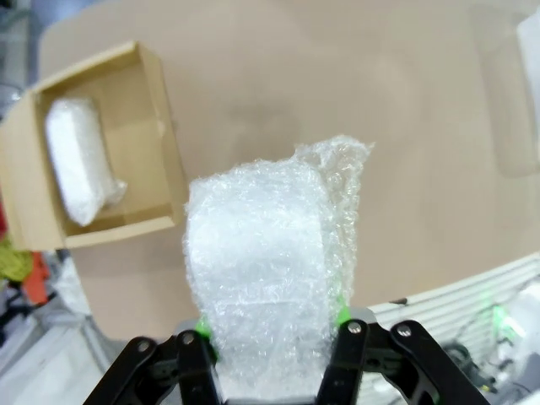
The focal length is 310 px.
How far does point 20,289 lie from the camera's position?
1.25 meters

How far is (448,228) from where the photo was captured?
18.32 inches

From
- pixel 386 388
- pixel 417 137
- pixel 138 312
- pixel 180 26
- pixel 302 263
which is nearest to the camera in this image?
pixel 302 263

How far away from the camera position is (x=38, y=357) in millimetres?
1082

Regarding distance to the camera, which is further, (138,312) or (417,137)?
(138,312)

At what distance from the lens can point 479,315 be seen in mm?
656

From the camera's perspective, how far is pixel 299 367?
0.361ft

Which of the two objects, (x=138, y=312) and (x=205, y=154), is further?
(x=138, y=312)

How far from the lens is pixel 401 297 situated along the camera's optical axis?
0.49 m

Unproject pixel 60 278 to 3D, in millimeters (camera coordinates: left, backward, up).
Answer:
(1103, -1294, -366)

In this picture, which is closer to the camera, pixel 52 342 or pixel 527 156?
pixel 527 156

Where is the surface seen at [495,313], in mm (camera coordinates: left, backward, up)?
(-610, -648, -291)

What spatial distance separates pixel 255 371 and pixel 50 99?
18.43 inches

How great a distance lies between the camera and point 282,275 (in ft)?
0.33

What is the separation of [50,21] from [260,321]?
192.7 cm

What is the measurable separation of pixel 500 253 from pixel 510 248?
0.101ft

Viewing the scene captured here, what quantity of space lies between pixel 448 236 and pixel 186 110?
47.0 cm

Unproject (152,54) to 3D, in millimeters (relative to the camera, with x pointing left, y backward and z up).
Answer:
(165, -360, 208)

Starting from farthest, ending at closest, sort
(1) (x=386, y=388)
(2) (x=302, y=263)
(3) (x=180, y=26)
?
(1) (x=386, y=388) > (3) (x=180, y=26) > (2) (x=302, y=263)

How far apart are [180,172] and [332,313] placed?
1.174ft

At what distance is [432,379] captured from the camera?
0.07m

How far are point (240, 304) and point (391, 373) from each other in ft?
0.20

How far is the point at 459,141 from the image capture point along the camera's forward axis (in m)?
0.44
